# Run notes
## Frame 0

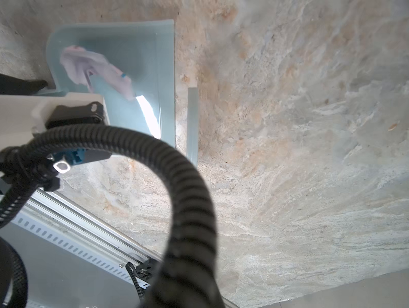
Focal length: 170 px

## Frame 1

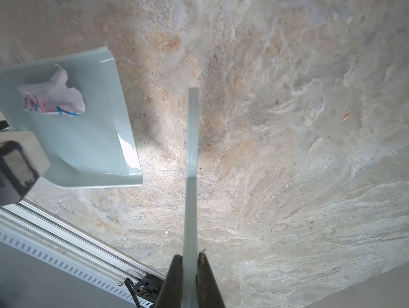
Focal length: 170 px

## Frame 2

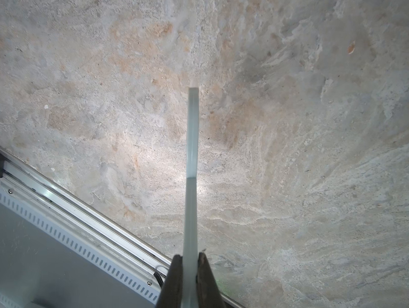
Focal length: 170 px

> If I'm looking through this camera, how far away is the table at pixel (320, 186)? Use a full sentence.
The camera sees the table at pixel (320, 186) at a depth of 27 centimetres.
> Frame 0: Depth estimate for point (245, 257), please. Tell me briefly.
The image puts point (245, 257) at a depth of 35 centimetres.
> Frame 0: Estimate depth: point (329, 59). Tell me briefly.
Point (329, 59) lies at roughly 19 centimetres from the camera.
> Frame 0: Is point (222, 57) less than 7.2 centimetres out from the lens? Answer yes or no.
No.
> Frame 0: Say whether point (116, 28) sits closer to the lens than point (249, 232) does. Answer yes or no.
Yes.
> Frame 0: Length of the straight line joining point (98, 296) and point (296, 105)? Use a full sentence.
Point (296, 105) lies at a distance from point (98, 296) of about 61 centimetres.
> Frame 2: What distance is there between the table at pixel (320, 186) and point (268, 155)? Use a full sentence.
Between the table at pixel (320, 186) and point (268, 155), the distance is 9 centimetres.
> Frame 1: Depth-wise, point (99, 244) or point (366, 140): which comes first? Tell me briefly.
Depth-wise, of point (99, 244) and point (366, 140), the nearer is point (366, 140).
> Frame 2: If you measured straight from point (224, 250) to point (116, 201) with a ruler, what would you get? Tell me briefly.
The 3D distance between point (224, 250) and point (116, 201) comes to 22 centimetres.
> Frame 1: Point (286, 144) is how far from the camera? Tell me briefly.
The range from the camera to point (286, 144) is 25 centimetres.
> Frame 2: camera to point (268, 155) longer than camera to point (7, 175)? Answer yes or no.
No.
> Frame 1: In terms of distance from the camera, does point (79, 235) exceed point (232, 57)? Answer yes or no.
Yes.
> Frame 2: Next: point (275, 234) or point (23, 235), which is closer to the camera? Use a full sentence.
Checking point (275, 234) against point (23, 235), the one with less depth is point (275, 234).
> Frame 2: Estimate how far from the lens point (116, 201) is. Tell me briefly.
The range from the camera to point (116, 201) is 31 centimetres.
